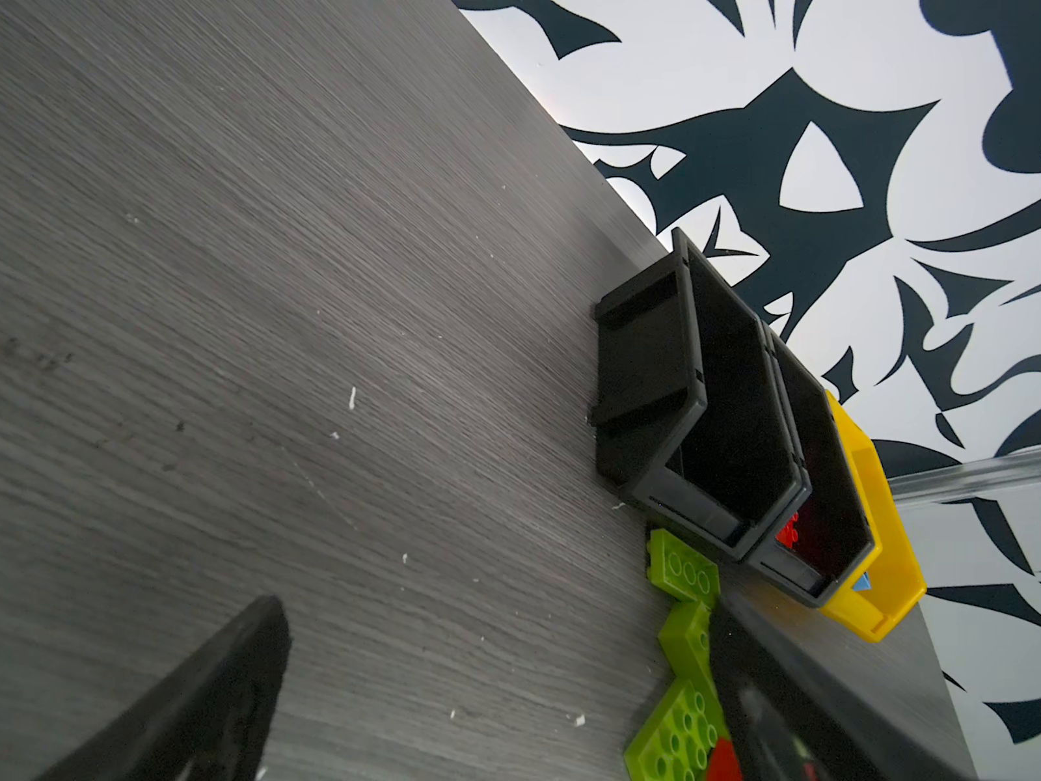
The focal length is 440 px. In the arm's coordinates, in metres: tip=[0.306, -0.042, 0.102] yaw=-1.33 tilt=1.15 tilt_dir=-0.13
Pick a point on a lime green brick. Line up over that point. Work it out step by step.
Lime green brick: pixel (682, 573)
Spot straight below the gripper: (325, 643)
Error right in the picture ≈ 0.222 m
Error up in the picture ≈ 0.038 m
Picture right, in the arm's axes = (cos(yaw), sin(yaw)) = (cos(-1.33), sin(-1.33)) = (0.238, -0.971)
Picture up, in the arm's axes = (-sin(yaw), cos(yaw)) = (0.971, 0.238)
Move = error right × picture right + error up × picture up = 0.222 × (0.238, -0.971) + 0.038 × (0.971, 0.238) = (0.090, -0.207) m
Goal = tip + move = (0.306, -0.042) + (0.090, -0.207) = (0.396, -0.249) m
Distance to move = √(0.090² + (-0.207)²) = 0.226 m
Lined up before the move (within 0.02 m)? 0.226 ≥ 0.02, so no
